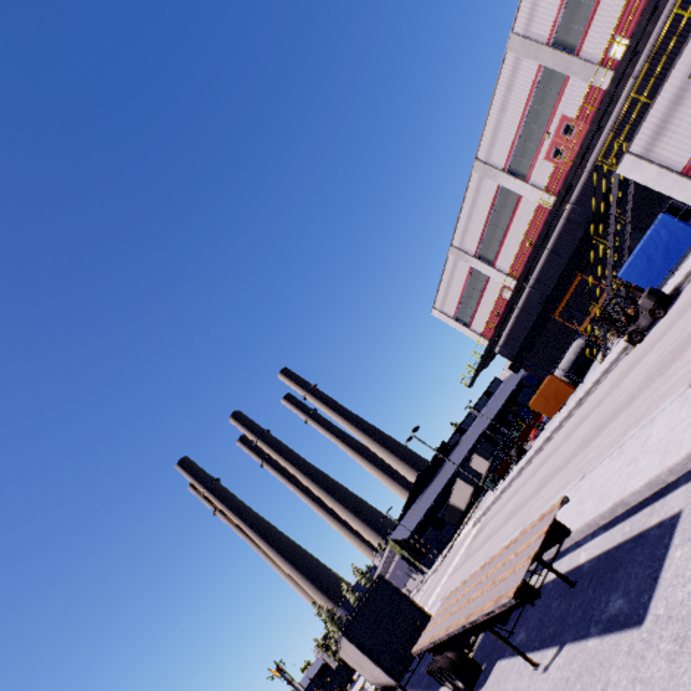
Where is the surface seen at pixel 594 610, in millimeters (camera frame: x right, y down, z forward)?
(4631, 4895, 8060)

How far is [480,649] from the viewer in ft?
46.2

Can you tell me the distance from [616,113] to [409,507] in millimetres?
64678

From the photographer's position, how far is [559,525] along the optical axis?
25.8ft

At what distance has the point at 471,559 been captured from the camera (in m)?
30.1

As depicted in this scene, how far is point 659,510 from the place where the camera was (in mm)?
8158

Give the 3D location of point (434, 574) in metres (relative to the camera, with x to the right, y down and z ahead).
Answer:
(12.10, 30.26, 59.60)

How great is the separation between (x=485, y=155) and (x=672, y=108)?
16.1m

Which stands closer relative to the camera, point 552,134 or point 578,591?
point 578,591

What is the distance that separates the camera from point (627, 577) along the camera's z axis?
7.70 m

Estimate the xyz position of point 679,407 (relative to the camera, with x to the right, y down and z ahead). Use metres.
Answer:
(6.91, 1.29, 9.09)

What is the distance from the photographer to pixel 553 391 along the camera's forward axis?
31797 millimetres

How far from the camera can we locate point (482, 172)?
1376 inches

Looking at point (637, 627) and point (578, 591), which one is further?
point (578, 591)

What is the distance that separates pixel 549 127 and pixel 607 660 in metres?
31.6

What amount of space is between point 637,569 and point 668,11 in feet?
92.6

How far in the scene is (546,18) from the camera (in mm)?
27055

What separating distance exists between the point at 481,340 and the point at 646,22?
27.9m

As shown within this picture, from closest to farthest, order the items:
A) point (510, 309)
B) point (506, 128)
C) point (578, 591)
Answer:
point (578, 591)
point (506, 128)
point (510, 309)

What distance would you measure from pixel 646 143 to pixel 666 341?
1011cm

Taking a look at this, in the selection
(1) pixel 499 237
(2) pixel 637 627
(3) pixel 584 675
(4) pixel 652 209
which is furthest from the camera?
(1) pixel 499 237

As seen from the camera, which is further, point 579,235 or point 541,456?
point 579,235

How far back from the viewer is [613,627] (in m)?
7.03
